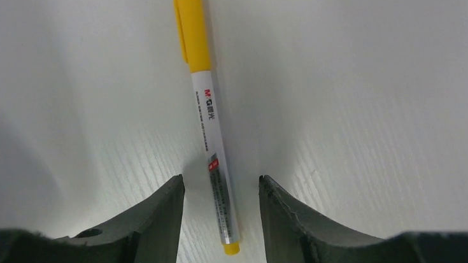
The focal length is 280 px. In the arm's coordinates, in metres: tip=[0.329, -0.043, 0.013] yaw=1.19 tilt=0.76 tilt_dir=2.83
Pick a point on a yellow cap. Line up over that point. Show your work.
Yellow cap: pixel (202, 63)
Spot straight below the gripper: (221, 180)
Gap right in the picture ~ -0.009 m
Gap up in the picture ~ 0.061 m
Picture right, in the arm's axes = (cos(yaw), sin(yaw)) = (cos(1.19), sin(1.19)) = (0.372, 0.928)
Picture up, in the arm's axes = (-sin(yaw), cos(yaw)) = (-0.928, 0.372)
Move = gap right * picture right + gap up * picture up = -0.009 * (0.372, 0.928) + 0.061 * (-0.928, 0.372) = (-0.060, 0.014) m
New position = tip + move = (0.329, -0.043) + (-0.060, 0.014) = (0.269, -0.029) m
Distance to move = sqrt((-0.060)**2 + 0.014**2) = 0.062 m
Already lined up (within 0.02 m)? 0.062 >= 0.02, so no
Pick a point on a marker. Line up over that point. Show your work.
Marker: pixel (186, 11)
Spot straight below the gripper: (221, 180)
Gap right in the picture ~ -0.016 m
Gap up in the picture ~ 0.086 m
Picture right, in the arm's axes = (cos(yaw), sin(yaw)) = (cos(1.19), sin(1.19)) = (0.372, 0.928)
Picture up, in the arm's axes = (-sin(yaw), cos(yaw)) = (-0.928, 0.372)
Move = gap right * picture right + gap up * picture up = -0.016 * (0.372, 0.928) + 0.086 * (-0.928, 0.372) = (-0.086, 0.017) m
New position = tip + move = (0.329, -0.043) + (-0.086, 0.017) = (0.243, -0.026) m
Distance to move = sqrt((-0.086)**2 + 0.017**2) = 0.088 m
Already lined up (within 0.02 m)? 0.088 >= 0.02, so no
